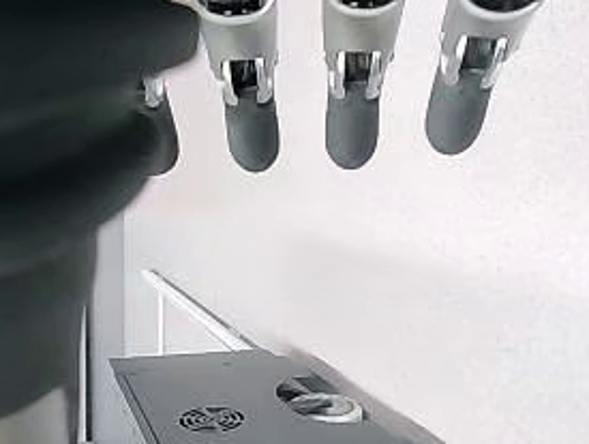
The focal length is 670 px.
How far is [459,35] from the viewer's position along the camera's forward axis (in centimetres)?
14.6

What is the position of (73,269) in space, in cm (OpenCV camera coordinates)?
(-2.0, 0.4, 6.2)

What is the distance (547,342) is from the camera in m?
0.791

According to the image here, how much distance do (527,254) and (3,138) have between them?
0.835m

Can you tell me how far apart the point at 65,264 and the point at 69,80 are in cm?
1.6

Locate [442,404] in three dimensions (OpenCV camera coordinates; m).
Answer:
(0.226, 0.279, 1.019)

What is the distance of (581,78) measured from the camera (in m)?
0.759

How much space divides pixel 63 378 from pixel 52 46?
0.030 meters

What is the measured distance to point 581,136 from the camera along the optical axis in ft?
2.470

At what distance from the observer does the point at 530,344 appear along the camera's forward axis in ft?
2.695

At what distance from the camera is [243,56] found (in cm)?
16.0

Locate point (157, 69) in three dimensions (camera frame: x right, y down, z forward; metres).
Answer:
(-0.013, -0.014, 0.066)

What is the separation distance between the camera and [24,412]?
6.0 centimetres

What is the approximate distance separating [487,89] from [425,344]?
944mm

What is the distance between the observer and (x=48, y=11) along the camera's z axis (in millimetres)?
55

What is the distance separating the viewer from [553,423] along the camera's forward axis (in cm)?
77.7

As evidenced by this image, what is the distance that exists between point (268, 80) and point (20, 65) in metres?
0.121
